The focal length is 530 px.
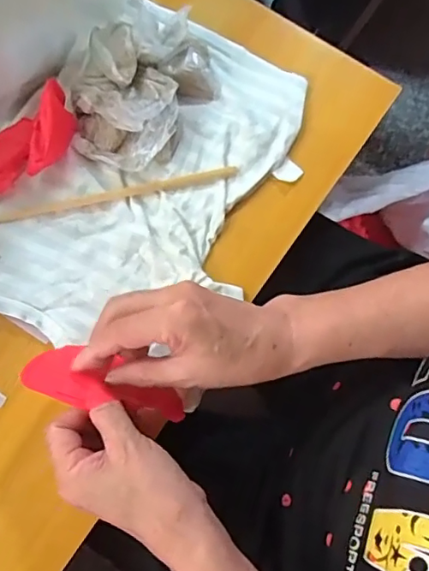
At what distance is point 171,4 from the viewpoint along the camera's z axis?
50.1 cm

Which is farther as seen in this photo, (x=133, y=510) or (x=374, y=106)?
(x=374, y=106)

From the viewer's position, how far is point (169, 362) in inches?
13.50

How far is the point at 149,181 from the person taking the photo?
0.45 m

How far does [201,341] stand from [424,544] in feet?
0.52

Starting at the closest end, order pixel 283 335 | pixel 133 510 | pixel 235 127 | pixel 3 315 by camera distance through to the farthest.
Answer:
pixel 133 510 → pixel 283 335 → pixel 3 315 → pixel 235 127

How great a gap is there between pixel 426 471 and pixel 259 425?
218 millimetres

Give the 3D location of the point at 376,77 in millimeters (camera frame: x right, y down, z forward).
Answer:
(141, -181, 490)

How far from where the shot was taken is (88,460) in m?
0.32

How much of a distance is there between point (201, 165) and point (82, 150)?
10.1cm

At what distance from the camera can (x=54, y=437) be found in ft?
1.09

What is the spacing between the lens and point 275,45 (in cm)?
49.3

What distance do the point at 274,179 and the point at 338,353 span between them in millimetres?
172

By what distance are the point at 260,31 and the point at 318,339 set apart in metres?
0.30

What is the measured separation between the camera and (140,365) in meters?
0.34

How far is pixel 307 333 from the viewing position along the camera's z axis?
351 millimetres

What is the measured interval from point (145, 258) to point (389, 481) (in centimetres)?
25.0

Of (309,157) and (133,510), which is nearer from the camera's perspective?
(133,510)

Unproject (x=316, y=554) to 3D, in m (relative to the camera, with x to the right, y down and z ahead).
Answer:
(0.070, 0.186, 0.359)

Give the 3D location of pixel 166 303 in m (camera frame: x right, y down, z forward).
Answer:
(-0.030, 0.012, 0.329)

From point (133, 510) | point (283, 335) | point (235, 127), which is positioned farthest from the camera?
point (235, 127)

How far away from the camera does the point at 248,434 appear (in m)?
0.46

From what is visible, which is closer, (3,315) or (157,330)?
(157,330)
